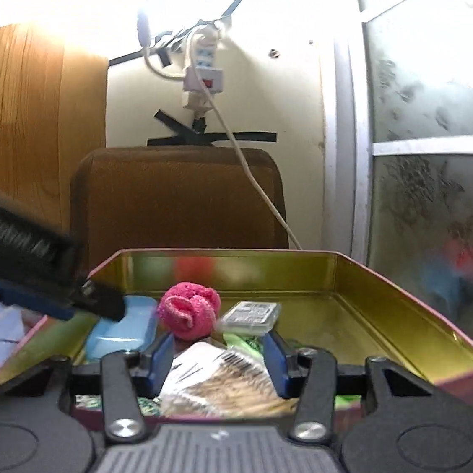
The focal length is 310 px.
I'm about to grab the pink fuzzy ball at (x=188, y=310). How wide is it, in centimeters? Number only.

6

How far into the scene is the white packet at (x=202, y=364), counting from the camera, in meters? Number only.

0.21

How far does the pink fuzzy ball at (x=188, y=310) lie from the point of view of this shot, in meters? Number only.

0.30

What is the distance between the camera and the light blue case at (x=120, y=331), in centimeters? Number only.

26

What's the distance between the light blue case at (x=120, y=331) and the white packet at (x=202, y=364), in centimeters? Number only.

8

